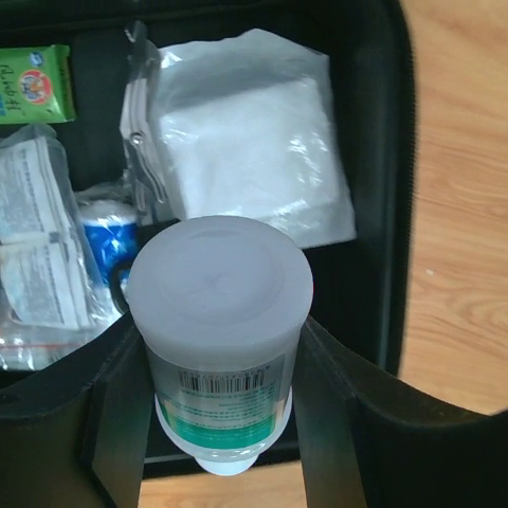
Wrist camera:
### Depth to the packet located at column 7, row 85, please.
Its depth is about 21.1cm.

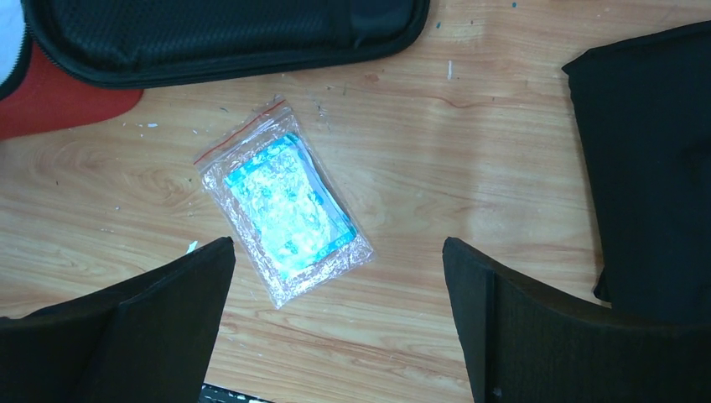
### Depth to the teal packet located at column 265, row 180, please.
Its depth is about 26.2cm.

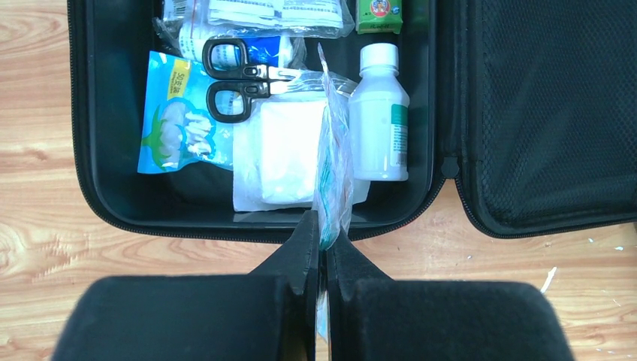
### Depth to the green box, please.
Its depth is about 25.2cm.

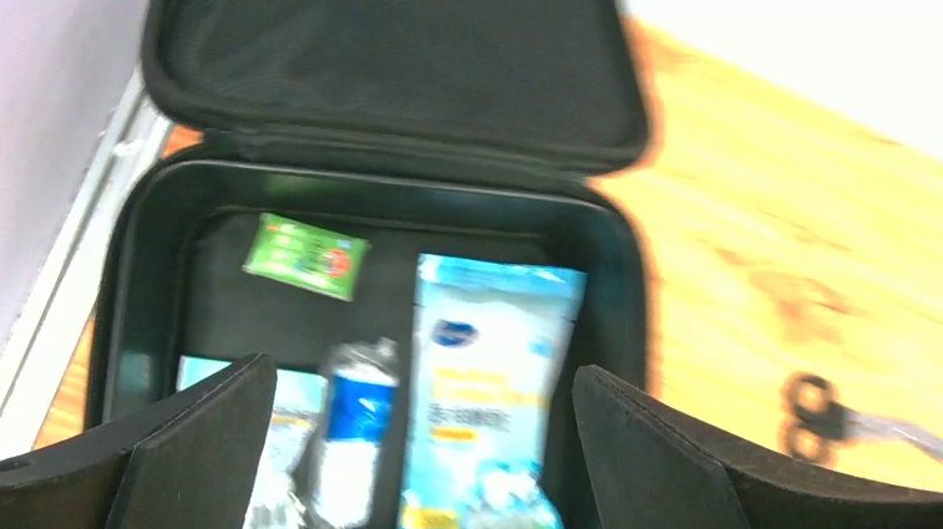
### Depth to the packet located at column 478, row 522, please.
Its depth is about 30.0cm.

